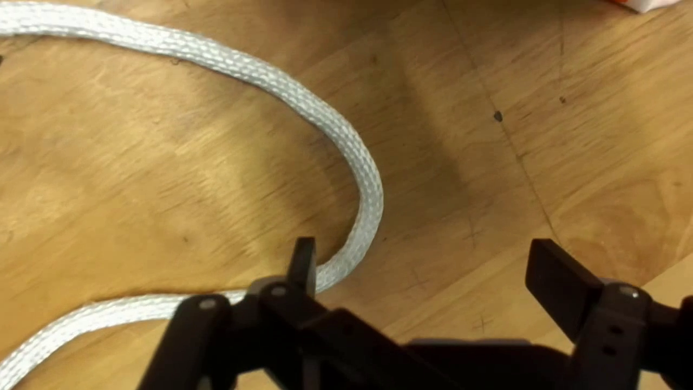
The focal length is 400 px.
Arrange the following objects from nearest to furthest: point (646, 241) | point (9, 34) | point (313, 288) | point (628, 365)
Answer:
point (628, 365) < point (313, 288) < point (9, 34) < point (646, 241)

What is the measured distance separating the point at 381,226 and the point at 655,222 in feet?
0.598

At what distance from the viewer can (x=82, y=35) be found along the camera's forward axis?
0.620 ft

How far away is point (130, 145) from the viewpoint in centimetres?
20.5

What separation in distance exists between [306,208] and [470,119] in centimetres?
10.8

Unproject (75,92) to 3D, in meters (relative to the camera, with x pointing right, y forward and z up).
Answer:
(-0.135, 0.197, 0.052)

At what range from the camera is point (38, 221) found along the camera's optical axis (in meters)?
0.203

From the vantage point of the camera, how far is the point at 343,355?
8.3cm

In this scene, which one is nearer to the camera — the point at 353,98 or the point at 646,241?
the point at 353,98

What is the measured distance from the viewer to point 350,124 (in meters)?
0.213

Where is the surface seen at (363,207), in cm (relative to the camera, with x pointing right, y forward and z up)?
(0.8, 22.1, -0.6)

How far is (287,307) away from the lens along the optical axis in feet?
0.353

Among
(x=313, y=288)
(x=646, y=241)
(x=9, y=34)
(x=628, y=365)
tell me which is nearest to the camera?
(x=628, y=365)

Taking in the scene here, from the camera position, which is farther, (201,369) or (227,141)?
(227,141)

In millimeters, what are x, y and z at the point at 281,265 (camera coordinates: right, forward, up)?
(-38, 226, -38)

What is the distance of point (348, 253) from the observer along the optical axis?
0.221 m

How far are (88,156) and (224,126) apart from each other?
0.228 ft

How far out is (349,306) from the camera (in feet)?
0.776

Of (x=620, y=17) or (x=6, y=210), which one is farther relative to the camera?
(x=620, y=17)

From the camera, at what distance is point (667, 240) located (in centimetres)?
26.2

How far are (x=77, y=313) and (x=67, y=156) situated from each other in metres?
0.081

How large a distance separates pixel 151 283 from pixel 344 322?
0.536 feet

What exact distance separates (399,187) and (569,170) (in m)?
0.108
